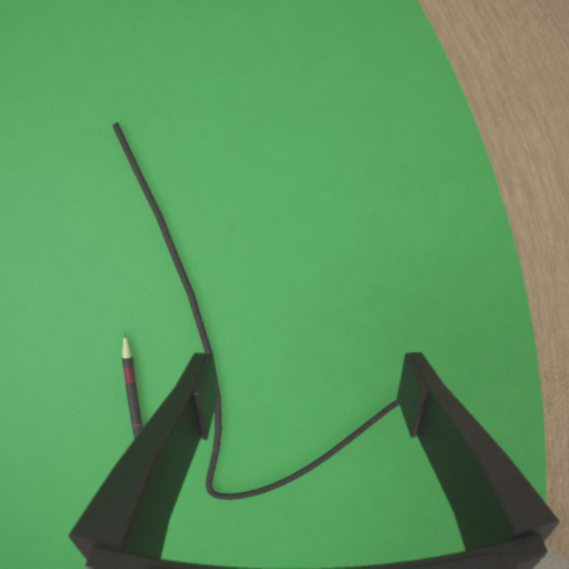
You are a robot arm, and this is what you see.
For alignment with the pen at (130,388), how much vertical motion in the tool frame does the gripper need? down by 3.5 in
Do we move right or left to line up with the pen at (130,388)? left
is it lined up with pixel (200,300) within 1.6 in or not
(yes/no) no
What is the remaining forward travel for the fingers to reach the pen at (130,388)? 3.9 in
